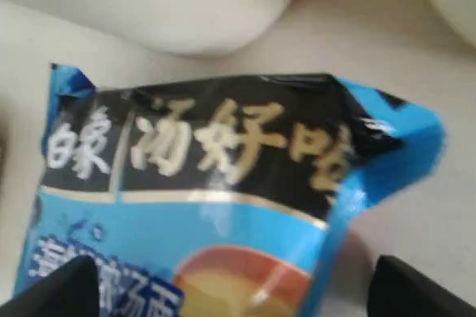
For the fingertips to meet the packet @ 210,194, what sideways, vertical and forward/back shift is required?
left by 7 mm; up by 32 mm; back by 7 mm
